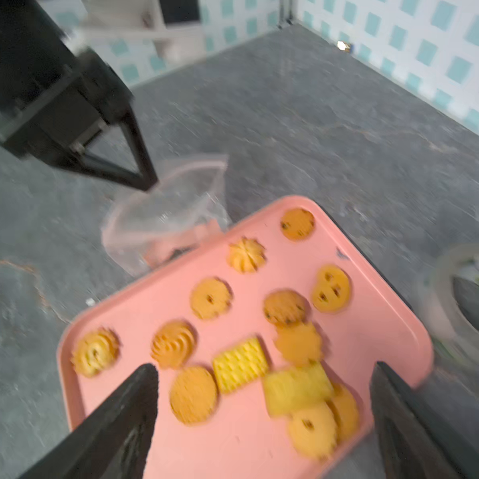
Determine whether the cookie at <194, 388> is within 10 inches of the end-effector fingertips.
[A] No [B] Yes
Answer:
[B]
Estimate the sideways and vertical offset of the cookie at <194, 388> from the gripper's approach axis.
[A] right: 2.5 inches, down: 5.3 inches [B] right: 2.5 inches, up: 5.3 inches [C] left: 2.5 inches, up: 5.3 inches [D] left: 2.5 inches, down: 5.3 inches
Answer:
[D]
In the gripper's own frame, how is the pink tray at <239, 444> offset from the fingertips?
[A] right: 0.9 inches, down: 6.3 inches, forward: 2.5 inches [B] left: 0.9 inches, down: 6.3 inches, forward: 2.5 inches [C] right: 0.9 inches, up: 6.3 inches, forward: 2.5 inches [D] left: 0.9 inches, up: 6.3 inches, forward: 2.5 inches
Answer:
[B]
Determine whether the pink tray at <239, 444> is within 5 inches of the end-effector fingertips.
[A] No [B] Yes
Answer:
[A]
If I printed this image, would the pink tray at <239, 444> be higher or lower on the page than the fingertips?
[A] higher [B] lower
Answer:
[B]
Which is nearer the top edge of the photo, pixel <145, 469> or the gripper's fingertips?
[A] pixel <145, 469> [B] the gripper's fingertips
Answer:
[B]
